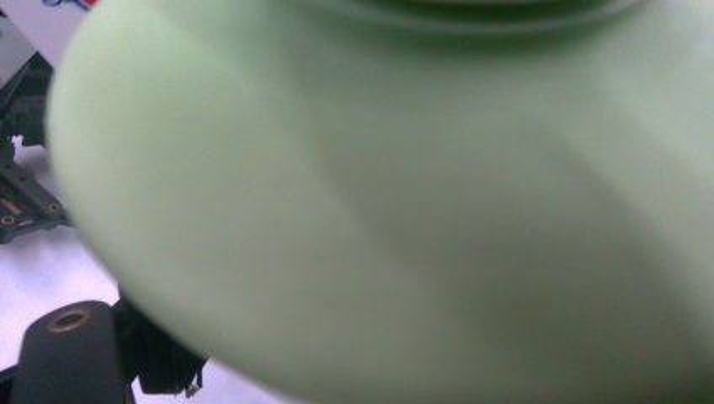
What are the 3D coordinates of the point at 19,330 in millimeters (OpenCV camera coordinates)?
(-206, 79, 222)

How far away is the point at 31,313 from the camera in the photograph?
8.98 inches

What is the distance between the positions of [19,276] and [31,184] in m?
0.07

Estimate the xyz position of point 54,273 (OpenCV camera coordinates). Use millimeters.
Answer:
(-203, 48, 244)

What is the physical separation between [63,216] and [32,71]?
0.10m

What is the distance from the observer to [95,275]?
0.24 metres

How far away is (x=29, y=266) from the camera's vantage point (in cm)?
24.7

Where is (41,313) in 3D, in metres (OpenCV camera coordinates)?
(-0.198, 0.071, 0.228)

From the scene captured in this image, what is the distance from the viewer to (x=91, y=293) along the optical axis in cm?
23.5

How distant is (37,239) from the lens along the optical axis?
0.26m

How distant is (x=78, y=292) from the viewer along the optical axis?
0.24 meters

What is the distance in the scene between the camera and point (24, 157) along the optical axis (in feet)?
0.93

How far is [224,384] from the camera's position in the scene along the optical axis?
20.3 cm

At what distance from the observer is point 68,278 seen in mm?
242
